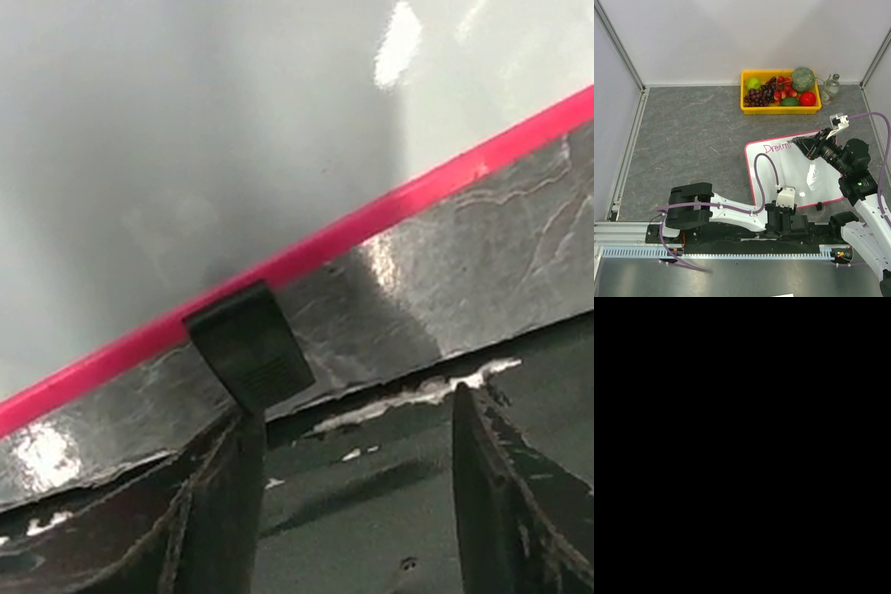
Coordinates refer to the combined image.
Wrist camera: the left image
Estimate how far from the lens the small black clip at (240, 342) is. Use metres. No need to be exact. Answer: 0.12 metres
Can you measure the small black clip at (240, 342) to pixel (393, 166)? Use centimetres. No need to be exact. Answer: 3 centimetres
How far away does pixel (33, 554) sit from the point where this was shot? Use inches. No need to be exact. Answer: 3 inches
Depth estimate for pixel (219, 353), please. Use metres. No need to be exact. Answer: 0.12 metres
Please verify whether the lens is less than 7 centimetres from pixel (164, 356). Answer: no
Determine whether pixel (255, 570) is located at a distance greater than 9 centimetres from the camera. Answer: yes
